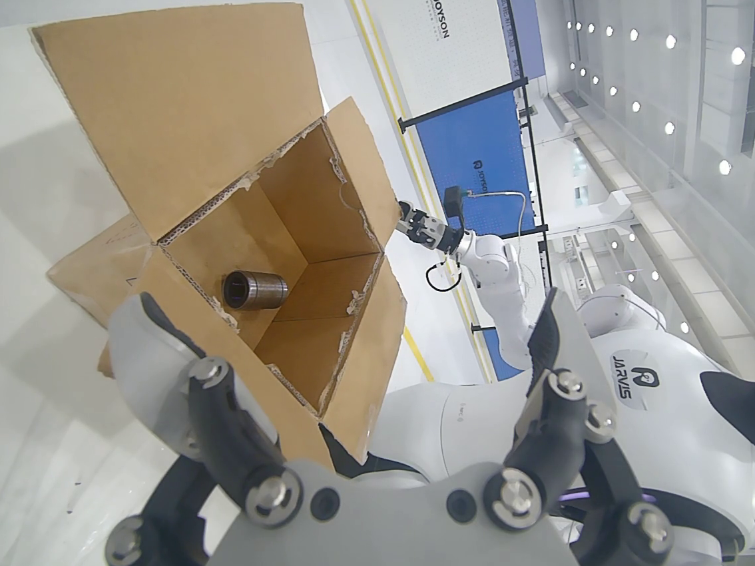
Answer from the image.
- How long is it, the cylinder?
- close to 8.4 cm
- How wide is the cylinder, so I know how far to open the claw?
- Approximately 4.8 cm.
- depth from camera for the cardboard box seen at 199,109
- Maybe 21.6 cm.
